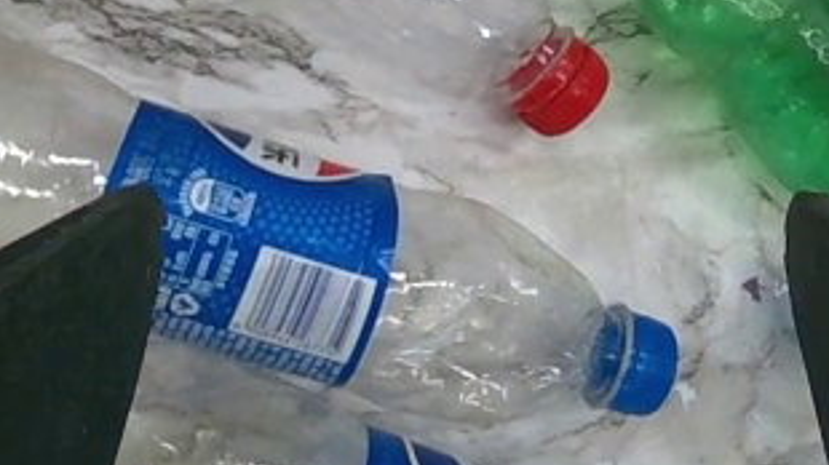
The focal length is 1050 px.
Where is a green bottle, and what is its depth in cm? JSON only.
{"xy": [816, 84], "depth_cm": 34.0}
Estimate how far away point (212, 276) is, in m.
0.258
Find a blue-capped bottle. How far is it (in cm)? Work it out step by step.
Pixel: (316, 271)
Edge pixels: (206, 348), (278, 144)
Span in pixels = √((278 - 206)² + (348 - 144)²) = 216 px
Physical span ≈ 5.5 cm
Depth = focal length × physical span / span in pixels = 1050 × 5.5 / 216 = 26.7 cm
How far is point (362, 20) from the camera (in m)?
0.315
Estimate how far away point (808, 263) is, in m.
0.138
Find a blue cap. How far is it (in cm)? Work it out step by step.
Pixel: (632, 362)
Edge pixels: (618, 409), (649, 318)
Span in pixels = √((649 - 618)² + (409 - 318)²) = 96 px
Physical span ≈ 2.8 cm
Depth = focal length × physical span / span in pixels = 1050 × 2.8 / 96 = 30.6 cm
